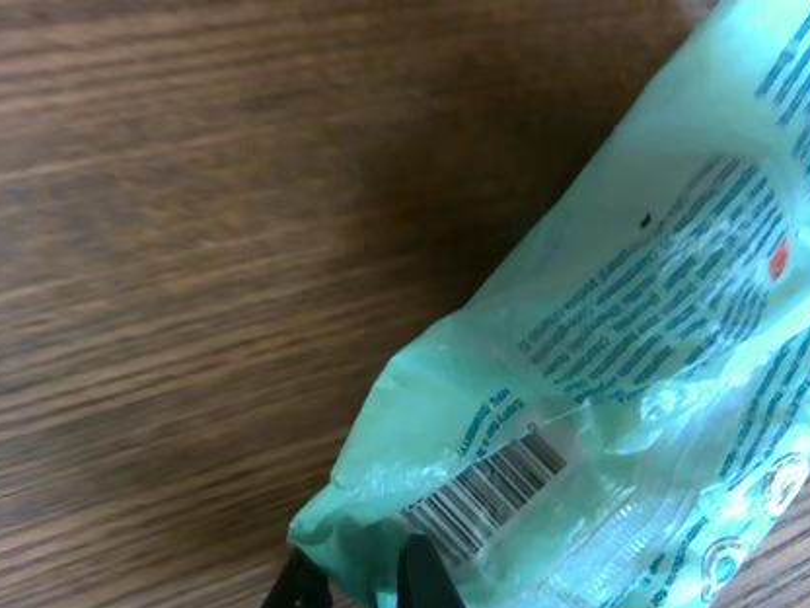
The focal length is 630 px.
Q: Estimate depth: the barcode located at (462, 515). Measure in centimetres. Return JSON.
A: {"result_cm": 8.6}
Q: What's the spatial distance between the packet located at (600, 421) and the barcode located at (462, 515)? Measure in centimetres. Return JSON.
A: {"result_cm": 2.2}
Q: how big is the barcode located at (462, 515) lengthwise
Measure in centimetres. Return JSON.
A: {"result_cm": 2.0}
